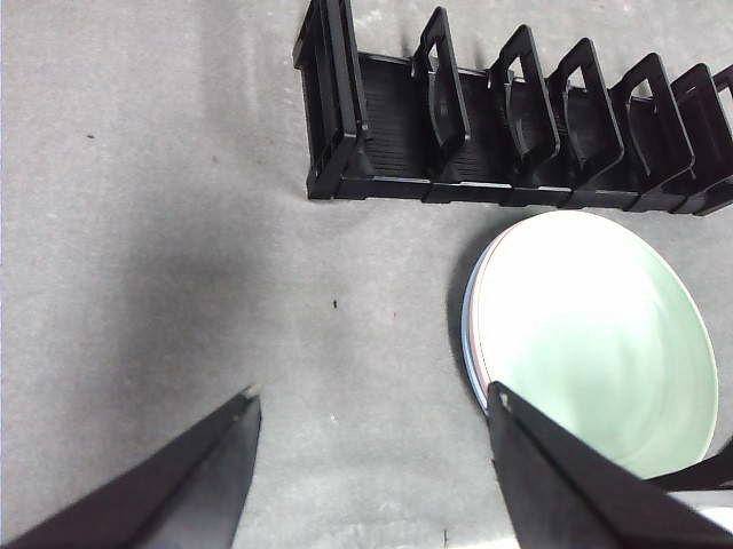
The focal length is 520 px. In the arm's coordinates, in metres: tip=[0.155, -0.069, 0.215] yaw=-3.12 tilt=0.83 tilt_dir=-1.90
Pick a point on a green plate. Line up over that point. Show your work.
Green plate: pixel (594, 331)
Going straight down, the gripper lands at: (252, 459)
Offset right in the picture ≈ 0.255 m
Offset up in the picture ≈ 0.100 m
Picture right, in the arm's axes = (cos(yaw), sin(yaw)) = (cos(-3.12), sin(-3.12)) = (-1.000, -0.022)
Picture up, in the arm's axes = (-sin(yaw), cos(yaw)) = (0.022, -1.000)
Move = offset right · picture right + offset up · picture up = 0.255 · (-1.000, -0.022) + 0.100 · (0.022, -1.000) = (-0.253, -0.106) m
New position = tip + move = (0.155, -0.069) + (-0.253, -0.106) = (-0.098, -0.175) m
Length of the move = √((-0.253)² + (-0.106)²) = 0.274 m
Lined up before moving (within 0.02 m)? 0.274 ≥ 0.02, so no
